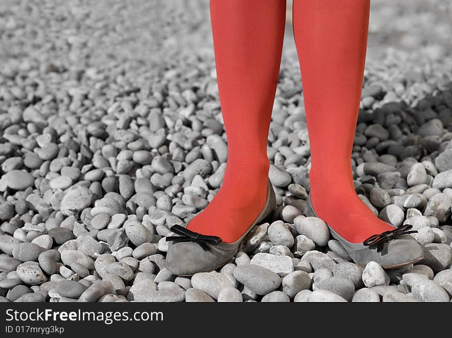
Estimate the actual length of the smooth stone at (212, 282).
~6.9 centimetres

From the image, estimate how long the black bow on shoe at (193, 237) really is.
~8.2 centimetres

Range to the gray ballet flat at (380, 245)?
~117.1 centimetres

